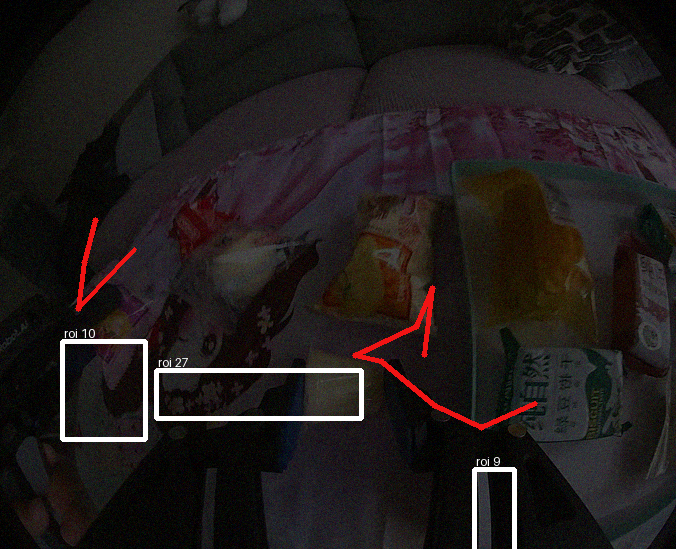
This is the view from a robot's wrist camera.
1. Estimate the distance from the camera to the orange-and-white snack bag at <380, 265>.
11.8cm
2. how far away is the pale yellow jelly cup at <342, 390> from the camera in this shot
10.9cm
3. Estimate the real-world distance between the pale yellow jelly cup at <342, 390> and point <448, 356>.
5.8cm
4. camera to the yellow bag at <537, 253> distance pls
8.9cm
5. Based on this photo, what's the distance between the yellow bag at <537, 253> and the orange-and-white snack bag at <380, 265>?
7.3cm
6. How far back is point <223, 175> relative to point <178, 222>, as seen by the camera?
11.9cm
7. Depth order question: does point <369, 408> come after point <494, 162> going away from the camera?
No
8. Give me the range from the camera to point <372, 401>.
11.3cm
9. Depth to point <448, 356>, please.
12.4cm
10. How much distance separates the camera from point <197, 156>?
50.0cm
